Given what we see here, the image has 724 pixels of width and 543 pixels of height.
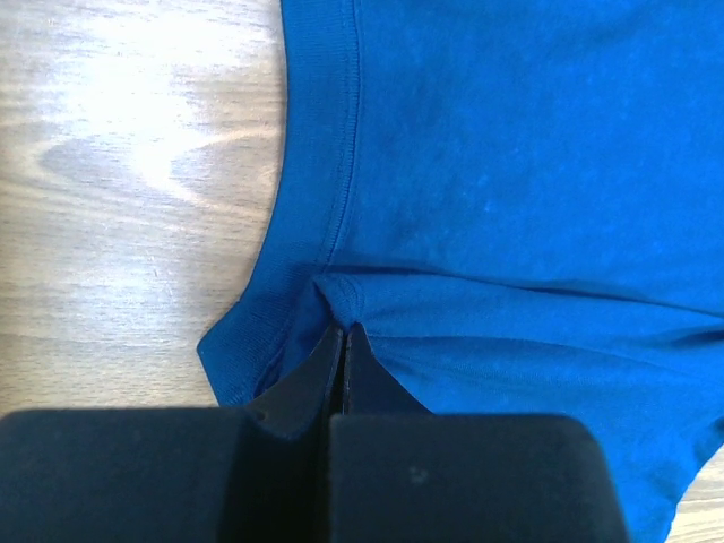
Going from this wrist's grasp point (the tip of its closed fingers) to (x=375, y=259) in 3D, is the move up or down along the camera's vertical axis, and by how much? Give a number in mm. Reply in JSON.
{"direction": "up", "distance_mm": 25}

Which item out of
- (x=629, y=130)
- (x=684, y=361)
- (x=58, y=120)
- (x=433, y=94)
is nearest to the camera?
(x=58, y=120)

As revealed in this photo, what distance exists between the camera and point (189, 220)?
145 millimetres

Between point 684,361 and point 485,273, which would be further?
point 684,361

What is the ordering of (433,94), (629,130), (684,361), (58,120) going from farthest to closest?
(684,361)
(629,130)
(433,94)
(58,120)

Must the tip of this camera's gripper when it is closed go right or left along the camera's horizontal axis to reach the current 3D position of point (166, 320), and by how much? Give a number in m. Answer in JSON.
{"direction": "left", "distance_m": 0.063}

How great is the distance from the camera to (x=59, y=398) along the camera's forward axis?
15.4 centimetres

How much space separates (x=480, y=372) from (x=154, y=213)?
0.463 feet

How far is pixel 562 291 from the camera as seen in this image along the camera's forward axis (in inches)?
7.43

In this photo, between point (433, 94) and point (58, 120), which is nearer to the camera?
point (58, 120)

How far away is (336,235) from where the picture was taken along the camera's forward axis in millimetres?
158

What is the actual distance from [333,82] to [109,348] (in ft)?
0.389

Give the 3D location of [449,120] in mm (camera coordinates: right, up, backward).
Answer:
(30, 55, -155)

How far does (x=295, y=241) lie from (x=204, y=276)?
0.034m

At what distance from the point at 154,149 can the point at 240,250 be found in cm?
4.1

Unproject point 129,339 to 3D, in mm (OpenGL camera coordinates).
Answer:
(-82, -22, -153)

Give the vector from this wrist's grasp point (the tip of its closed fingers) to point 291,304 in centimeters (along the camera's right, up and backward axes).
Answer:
(-2.0, 0.9, -1.2)

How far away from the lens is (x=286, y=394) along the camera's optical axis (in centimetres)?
8.5

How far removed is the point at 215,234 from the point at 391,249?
0.205 ft

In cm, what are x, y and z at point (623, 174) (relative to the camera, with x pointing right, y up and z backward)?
(10.5, 4.1, -17.7)

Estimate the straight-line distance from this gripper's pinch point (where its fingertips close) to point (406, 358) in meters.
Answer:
0.041

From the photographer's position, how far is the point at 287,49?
13.5 cm

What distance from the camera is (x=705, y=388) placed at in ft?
0.744

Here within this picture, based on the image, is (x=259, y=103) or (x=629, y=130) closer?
(x=259, y=103)

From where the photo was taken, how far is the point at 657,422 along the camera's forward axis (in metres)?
0.230

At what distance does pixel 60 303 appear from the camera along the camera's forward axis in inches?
5.68

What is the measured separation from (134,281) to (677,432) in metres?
0.275
